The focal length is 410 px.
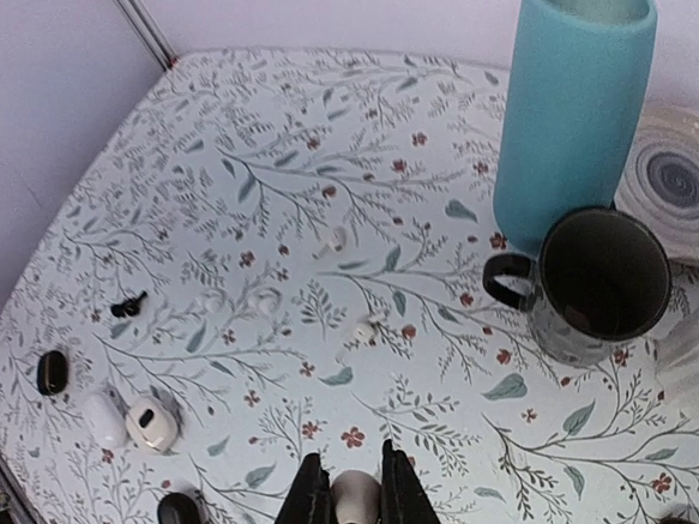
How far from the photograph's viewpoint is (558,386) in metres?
0.269

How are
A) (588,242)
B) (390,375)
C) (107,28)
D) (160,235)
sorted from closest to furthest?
1. (588,242)
2. (390,375)
3. (160,235)
4. (107,28)

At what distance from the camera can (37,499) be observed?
321 mm

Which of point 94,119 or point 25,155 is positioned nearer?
point 25,155

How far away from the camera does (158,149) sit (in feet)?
1.713

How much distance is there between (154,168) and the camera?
0.505 metres

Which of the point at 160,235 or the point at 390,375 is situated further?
the point at 160,235

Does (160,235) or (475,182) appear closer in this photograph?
(475,182)

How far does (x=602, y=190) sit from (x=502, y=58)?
27.4 centimetres

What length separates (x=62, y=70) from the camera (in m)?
0.515

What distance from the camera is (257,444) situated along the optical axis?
1.003 ft

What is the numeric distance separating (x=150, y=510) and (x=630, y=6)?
50.7cm

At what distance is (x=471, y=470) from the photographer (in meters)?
0.259

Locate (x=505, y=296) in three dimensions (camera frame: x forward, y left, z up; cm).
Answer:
(28.0, -11.2, -2.5)

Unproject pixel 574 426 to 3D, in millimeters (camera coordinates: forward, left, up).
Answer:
(252, -165, -120)

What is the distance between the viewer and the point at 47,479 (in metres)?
0.330

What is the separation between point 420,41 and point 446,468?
463mm

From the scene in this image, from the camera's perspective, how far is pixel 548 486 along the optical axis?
0.779 ft

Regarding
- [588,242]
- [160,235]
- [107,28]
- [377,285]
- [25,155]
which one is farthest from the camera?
[107,28]

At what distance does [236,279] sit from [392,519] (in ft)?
1.121

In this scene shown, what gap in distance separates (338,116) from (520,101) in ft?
0.919

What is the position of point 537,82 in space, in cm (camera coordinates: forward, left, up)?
(18.3, -9.8, 9.3)

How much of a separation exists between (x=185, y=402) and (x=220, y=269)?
0.444 feet
